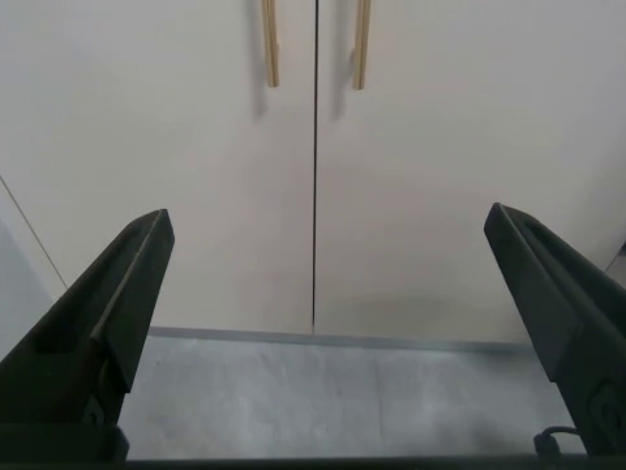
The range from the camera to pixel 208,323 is 663 mm.
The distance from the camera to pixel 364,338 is 772 mm.
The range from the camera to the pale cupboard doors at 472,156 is 456 mm.
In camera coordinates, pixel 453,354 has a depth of 778 mm.
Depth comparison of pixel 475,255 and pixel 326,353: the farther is pixel 326,353.
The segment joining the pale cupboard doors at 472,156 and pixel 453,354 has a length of 453 mm.
